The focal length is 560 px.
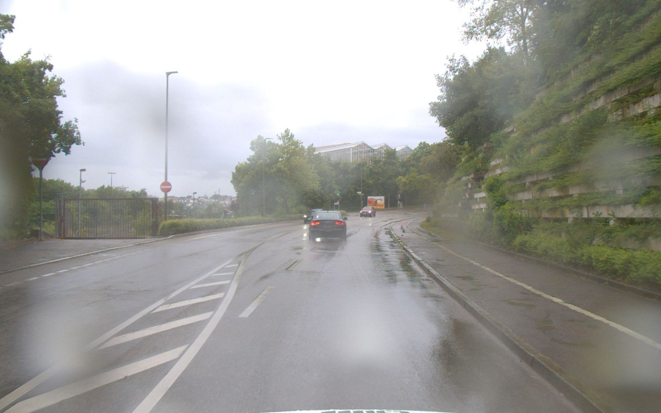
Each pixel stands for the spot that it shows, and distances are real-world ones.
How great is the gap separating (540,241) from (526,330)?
8.99 meters

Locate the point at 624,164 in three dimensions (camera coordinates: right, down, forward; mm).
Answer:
(6374, -873, 12030)

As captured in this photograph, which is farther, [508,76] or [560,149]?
[508,76]

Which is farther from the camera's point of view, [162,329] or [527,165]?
[527,165]

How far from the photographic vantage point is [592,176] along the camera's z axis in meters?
13.2

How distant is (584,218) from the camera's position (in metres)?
12.0

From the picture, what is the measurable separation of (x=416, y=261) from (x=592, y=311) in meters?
8.47

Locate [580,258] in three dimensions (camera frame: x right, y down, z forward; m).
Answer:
(5.36, 1.06, 11.91)

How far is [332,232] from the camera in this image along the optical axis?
2478 centimetres

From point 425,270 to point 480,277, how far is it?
2275mm

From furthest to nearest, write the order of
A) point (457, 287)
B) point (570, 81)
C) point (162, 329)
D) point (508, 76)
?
point (508, 76), point (570, 81), point (457, 287), point (162, 329)

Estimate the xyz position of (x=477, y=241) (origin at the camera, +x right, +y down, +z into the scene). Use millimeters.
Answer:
(5588, 1286, 21217)

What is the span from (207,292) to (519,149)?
15.6 metres

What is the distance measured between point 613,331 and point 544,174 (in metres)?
12.2

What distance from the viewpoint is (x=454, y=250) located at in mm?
17856

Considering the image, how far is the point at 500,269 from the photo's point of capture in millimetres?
12127

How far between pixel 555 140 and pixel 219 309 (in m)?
12.9

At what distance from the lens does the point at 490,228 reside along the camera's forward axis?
64.9ft

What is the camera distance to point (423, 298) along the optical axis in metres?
9.14

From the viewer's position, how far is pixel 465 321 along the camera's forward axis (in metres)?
7.30

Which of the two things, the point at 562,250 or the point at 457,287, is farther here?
the point at 562,250

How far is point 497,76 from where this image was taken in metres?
29.6

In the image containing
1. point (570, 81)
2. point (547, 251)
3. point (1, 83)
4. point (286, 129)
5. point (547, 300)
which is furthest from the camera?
point (286, 129)
